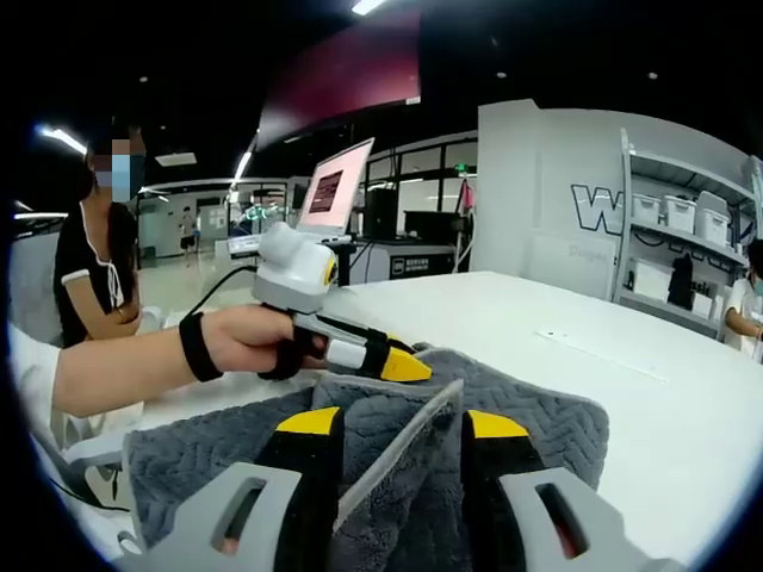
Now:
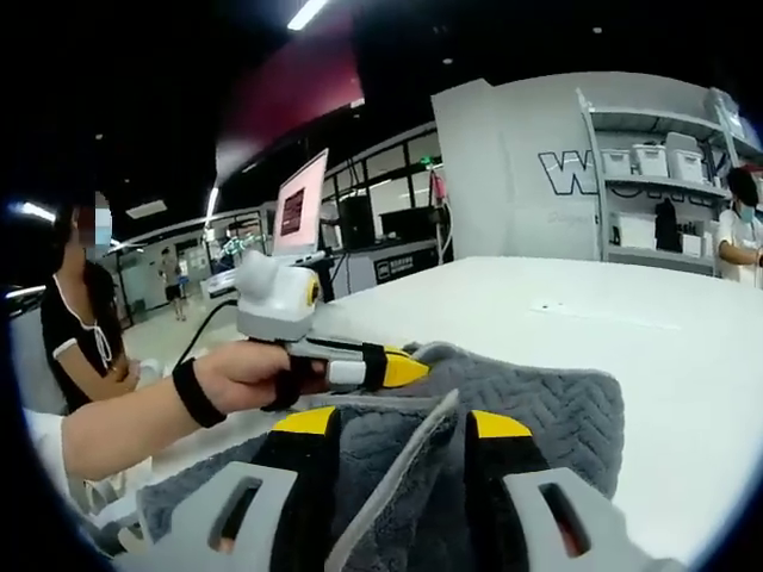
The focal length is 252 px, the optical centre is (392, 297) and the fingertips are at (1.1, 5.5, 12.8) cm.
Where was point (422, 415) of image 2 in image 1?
[425, 400]
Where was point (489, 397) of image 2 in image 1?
[488, 405]
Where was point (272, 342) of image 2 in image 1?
[283, 311]
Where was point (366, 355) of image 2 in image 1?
[370, 342]
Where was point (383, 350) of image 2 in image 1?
[385, 339]
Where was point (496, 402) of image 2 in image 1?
[494, 410]
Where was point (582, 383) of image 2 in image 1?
[574, 408]
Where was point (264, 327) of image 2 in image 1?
[279, 295]
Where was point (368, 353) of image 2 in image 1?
[372, 340]
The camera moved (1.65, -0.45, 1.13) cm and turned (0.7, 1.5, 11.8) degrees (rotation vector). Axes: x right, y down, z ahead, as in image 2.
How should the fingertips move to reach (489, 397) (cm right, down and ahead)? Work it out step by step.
Match in image 1: (488, 405)
Lens distortion: too large to triangulate
Depth by eye ≈ 18.9 cm
Right of the camera ≈ 8.1 cm
Down from the camera ≈ 8.4 cm
From the fingertips = (right, down, depth) − fingertips = (8.1, 8.4, 18.9) − (1.1, 5.5, 12.8) = (7.0, 2.9, 6.1) cm
If I closed now, would that point be between the fingertips? no
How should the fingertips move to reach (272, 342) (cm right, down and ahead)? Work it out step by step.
Match in image 1: (283, 311)
Lens distortion: too large to triangulate
Depth by eye ≈ 19.5 cm
Right of the camera ≈ -10.3 cm
Down from the camera ≈ 3.9 cm
From the fingertips = (right, down, depth) − fingertips = (-10.3, 3.9, 19.5) − (1.1, 5.5, 12.8) = (-11.4, -1.6, 6.7) cm
If I closed now, would that point be between the fingertips? no
